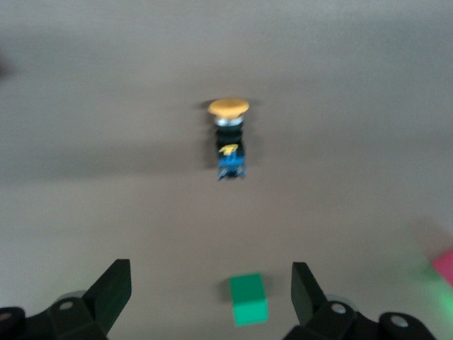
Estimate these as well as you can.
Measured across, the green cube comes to 0.048 metres.
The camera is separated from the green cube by 0.405 metres.
